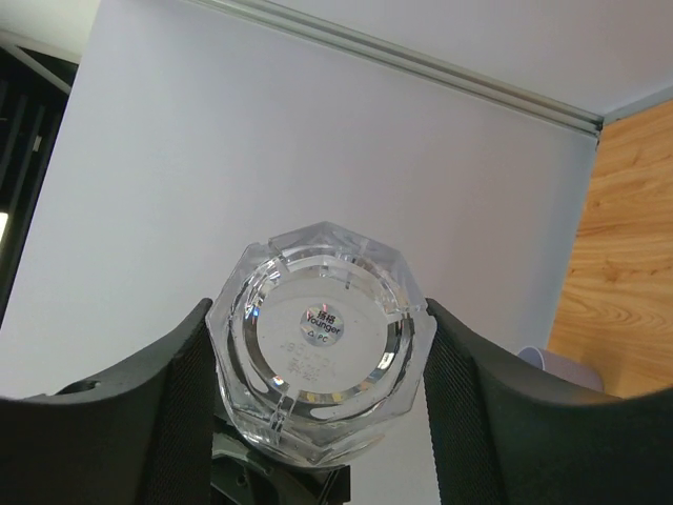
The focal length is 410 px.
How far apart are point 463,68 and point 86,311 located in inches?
31.66

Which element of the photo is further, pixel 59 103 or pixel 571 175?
pixel 59 103

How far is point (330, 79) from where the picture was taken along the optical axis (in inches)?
29.46

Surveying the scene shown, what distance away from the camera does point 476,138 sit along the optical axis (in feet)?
2.564

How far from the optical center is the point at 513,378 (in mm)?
74

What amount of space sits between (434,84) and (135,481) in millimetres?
818

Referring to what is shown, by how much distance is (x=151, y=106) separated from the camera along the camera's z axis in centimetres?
71.0

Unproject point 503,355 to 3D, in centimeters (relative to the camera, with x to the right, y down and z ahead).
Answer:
(3.8, 2.3, 9.1)

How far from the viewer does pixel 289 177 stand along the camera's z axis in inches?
29.17

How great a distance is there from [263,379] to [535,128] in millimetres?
843

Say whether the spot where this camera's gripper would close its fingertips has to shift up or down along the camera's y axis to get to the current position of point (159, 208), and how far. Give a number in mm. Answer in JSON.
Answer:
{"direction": "up", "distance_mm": 93}

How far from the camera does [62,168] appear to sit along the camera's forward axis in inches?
27.35

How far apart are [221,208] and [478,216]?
1.586ft

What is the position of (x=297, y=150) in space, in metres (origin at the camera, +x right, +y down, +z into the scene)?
(-0.063, -0.181, 0.743)

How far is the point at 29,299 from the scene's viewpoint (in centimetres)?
69.1

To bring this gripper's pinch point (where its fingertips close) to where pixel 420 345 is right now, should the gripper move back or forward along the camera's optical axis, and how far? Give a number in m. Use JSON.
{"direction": "back", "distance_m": 0.028}

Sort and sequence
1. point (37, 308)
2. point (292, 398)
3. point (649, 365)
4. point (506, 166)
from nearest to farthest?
point (292, 398), point (649, 365), point (37, 308), point (506, 166)

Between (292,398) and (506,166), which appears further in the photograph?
(506,166)

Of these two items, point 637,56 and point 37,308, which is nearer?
point 637,56

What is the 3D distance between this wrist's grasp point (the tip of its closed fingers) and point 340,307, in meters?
0.028

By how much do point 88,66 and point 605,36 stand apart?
0.818 metres

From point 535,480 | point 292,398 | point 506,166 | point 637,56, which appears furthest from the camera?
point 506,166

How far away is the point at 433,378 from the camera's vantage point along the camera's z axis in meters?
0.119

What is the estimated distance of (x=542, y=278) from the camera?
0.796 metres

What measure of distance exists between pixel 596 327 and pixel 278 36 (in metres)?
0.727

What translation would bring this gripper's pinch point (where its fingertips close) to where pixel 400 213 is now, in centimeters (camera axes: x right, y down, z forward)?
(12.9, -9.1, 61.9)

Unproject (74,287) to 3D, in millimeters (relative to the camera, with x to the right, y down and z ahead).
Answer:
(-445, 64, 697)
